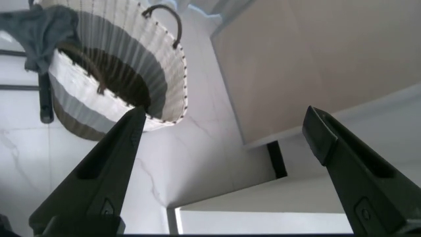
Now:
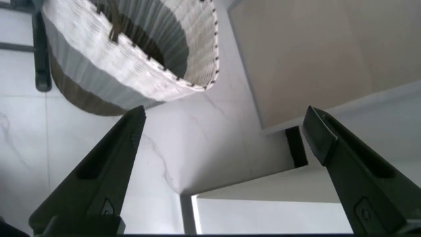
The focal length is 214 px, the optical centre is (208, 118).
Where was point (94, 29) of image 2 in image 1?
[86, 86]
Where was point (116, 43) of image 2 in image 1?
[103, 95]
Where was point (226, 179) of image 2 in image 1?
[209, 192]
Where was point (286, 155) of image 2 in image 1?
[268, 167]
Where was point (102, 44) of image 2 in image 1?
[92, 95]
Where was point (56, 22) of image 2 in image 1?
[58, 78]
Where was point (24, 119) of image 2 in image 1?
[30, 148]
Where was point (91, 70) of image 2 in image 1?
[85, 110]
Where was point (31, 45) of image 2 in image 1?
[37, 85]
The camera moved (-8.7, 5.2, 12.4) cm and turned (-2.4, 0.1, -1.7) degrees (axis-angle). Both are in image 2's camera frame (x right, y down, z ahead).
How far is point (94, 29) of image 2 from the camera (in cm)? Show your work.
Match in image 1: (86, 86)
Lens distortion: small
With the camera's turn undone = (86, 86) rotated by (2.4, -0.1, 1.7) degrees = (86, 73)
Disparity in y = 73 - 29 = 44 px
Pixels from centre = 73 - 118 = -45 px
Depth = (focal length * move down - pixels from centre * move ahead) / disparity = (214 * 5.2 - (-45) * 12.4) / 44 = (1112.8 - (-558)) / 44 = 1670.8 / 44 = 38.0 cm
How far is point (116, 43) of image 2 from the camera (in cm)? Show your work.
Match in image 1: (103, 95)
Lens distortion: small
With the camera's turn undone = (103, 95) rotated by (2.4, -0.1, 1.7) degrees = (103, 83)
Disparity in y = 83 - 43 = 40 px
Pixels from centre = 83 - 118 = -35 px
Depth = (focal length * move down - pixels from centre * move ahead) / disparity = (214 * 5.2 - (-35) * 12.4) / 40 = (1112.8 - (-434)) / 40 = 1546.8 / 40 = 38.7 cm
